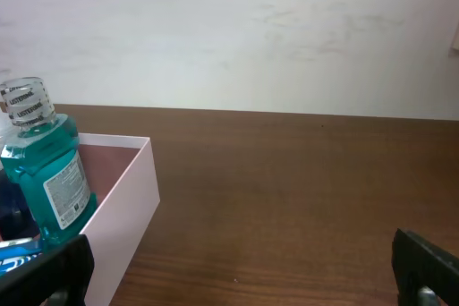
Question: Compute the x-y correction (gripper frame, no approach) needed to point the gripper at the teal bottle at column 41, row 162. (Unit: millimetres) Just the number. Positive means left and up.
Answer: (160, -43)

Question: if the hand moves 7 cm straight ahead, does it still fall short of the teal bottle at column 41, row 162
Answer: Yes

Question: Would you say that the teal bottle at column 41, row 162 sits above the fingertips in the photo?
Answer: Yes

